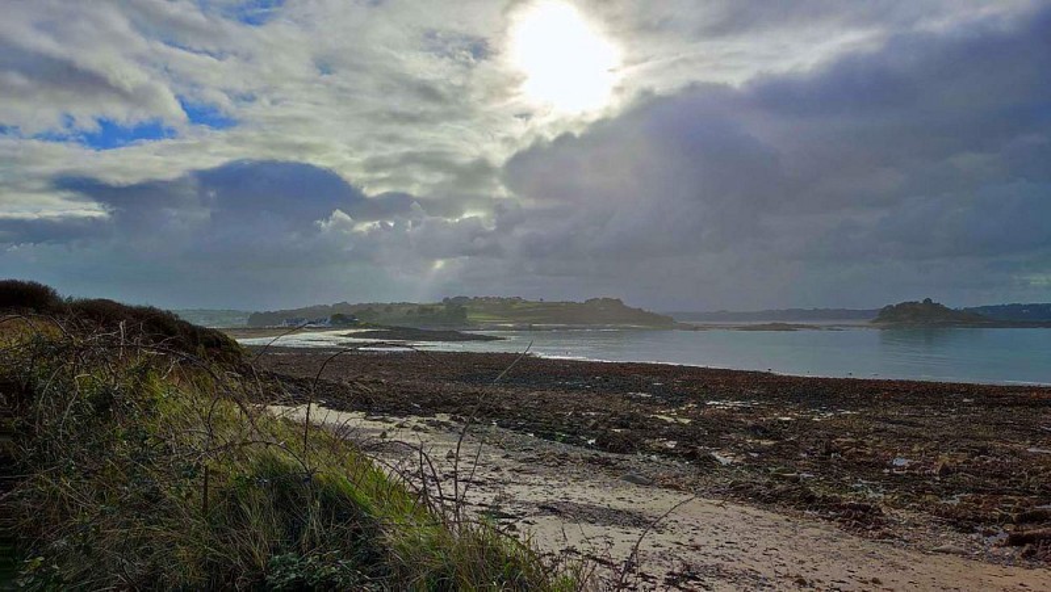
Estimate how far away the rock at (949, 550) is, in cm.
676.6
